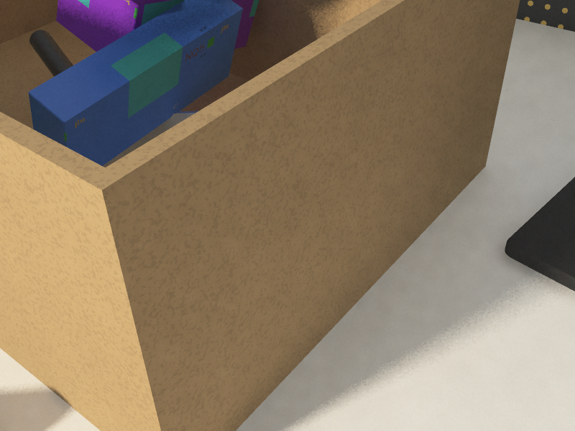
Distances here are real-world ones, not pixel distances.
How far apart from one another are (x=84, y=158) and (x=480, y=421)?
11.61 inches

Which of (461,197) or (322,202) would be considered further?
(461,197)

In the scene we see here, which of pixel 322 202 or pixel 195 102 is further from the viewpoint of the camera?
pixel 195 102

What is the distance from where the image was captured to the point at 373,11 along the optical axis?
1.197 feet

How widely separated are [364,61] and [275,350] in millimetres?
183

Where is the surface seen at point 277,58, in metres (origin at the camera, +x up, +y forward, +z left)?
(0.164, 0.709, 0.010)

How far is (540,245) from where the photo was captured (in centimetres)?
52.6

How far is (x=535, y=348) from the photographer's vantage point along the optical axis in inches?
18.26

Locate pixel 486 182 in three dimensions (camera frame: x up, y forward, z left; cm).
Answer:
(2.9, 60.8, -17.9)

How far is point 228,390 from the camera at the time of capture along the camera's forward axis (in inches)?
15.37

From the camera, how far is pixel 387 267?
52.2 centimetres

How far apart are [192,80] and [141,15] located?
74 millimetres

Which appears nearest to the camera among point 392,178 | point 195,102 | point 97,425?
point 97,425

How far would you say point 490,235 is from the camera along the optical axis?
55.3 centimetres

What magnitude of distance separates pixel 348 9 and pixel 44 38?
306 millimetres

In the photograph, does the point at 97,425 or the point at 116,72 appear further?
the point at 116,72

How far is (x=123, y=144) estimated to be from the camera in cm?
57.9

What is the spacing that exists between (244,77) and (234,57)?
0.079ft

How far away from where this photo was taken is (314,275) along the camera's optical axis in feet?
1.387

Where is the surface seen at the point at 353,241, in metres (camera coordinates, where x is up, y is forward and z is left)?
(-0.017, 0.451, -0.044)

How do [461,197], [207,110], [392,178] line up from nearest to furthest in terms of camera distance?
[207,110] → [392,178] → [461,197]

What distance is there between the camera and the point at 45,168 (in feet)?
0.883

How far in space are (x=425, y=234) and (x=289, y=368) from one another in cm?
17.8
